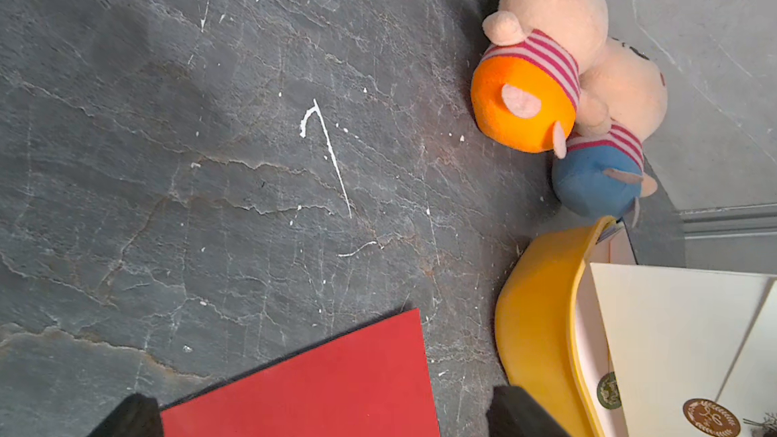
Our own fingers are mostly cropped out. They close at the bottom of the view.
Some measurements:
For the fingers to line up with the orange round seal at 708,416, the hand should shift twenty-five centimetres right.
